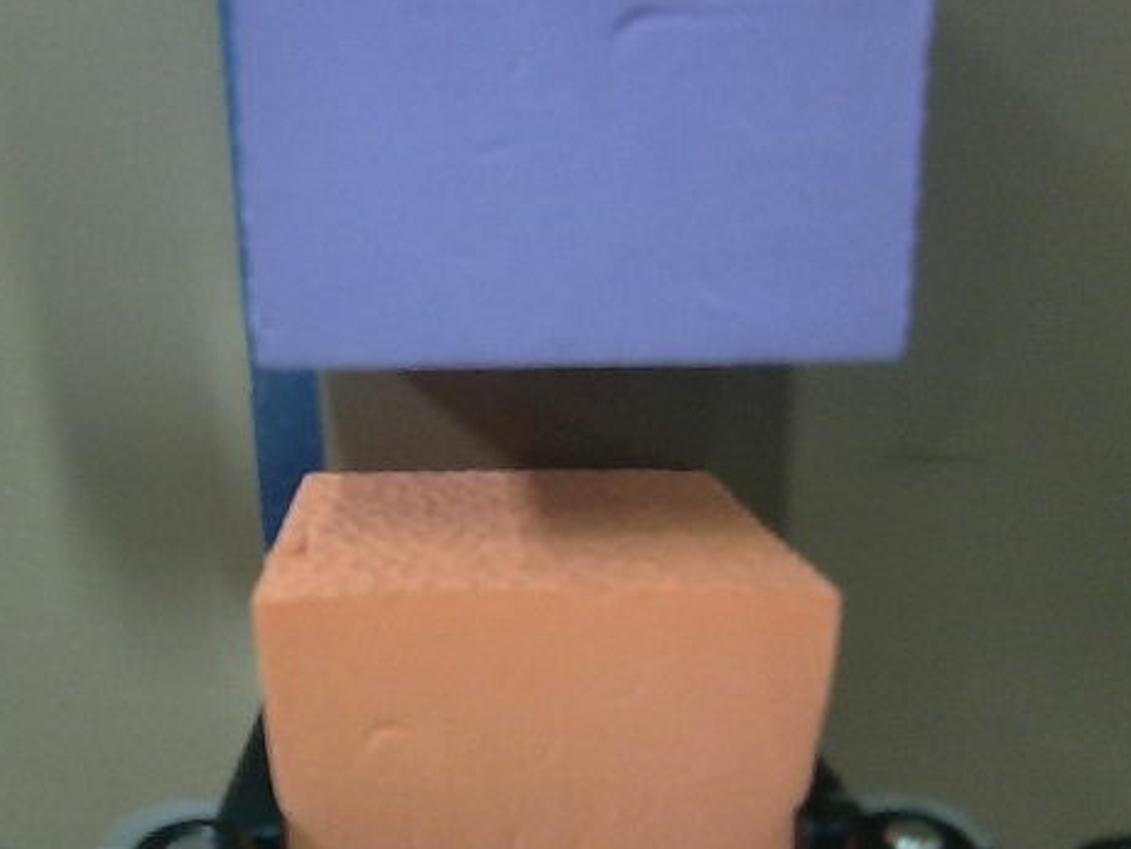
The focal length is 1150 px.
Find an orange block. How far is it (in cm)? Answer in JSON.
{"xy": [545, 680], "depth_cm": 11.8}
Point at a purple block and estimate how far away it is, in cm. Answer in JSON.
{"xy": [594, 116], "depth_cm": 9.9}
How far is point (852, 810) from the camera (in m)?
0.112
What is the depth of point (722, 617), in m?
0.117
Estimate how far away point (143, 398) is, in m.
0.168
